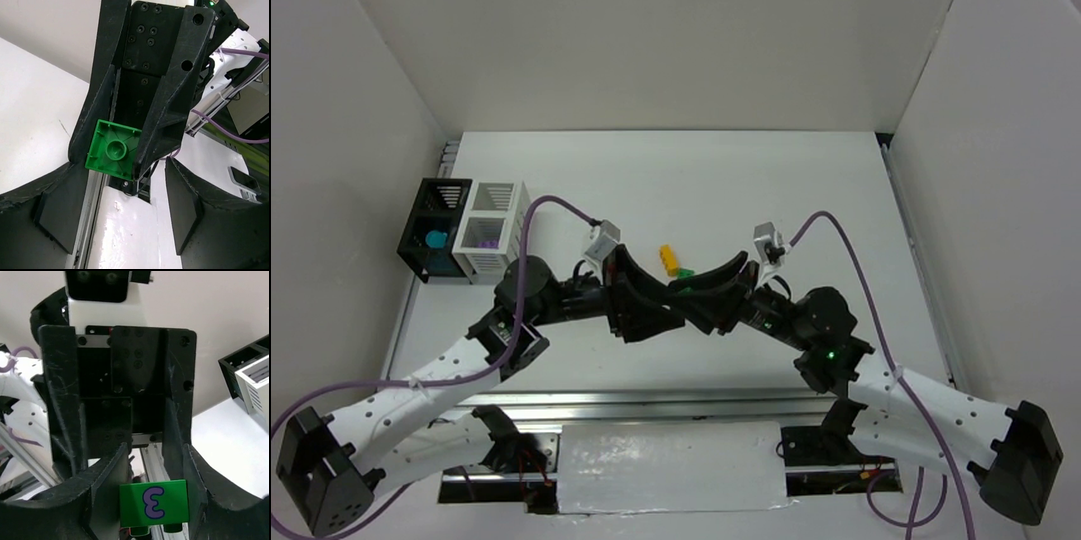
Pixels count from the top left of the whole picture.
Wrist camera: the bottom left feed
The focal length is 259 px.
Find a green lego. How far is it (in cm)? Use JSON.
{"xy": [152, 502], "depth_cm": 11.9}
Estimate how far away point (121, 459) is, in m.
0.122
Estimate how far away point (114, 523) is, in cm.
10.8
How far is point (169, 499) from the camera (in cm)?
11.9
